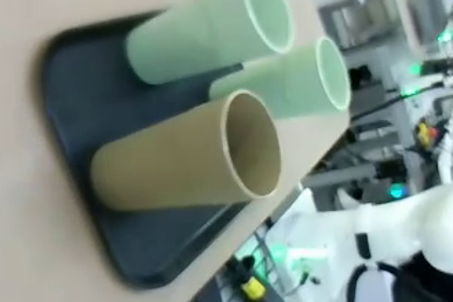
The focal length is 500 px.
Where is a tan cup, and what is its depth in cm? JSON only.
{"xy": [211, 156], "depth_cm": 35.6}
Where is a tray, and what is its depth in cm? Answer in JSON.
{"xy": [98, 102], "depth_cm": 47.2}
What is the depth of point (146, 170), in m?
0.40
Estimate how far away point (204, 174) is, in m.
0.37
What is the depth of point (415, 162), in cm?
231.6
